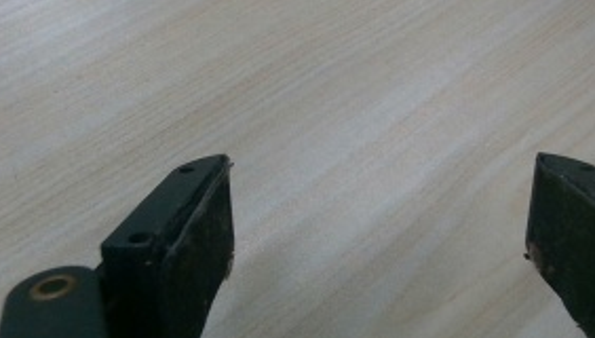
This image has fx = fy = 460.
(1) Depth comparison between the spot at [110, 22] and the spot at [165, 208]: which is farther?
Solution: the spot at [110, 22]
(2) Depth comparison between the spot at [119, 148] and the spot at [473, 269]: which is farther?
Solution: the spot at [119, 148]
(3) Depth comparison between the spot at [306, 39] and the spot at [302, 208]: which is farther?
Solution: the spot at [306, 39]
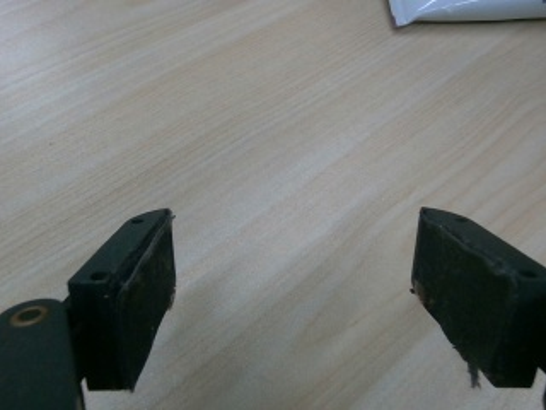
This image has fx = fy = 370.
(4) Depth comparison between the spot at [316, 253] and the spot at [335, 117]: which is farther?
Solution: the spot at [335, 117]
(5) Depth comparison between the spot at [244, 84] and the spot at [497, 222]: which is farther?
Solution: the spot at [244, 84]
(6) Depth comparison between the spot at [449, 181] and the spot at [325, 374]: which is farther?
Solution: the spot at [449, 181]
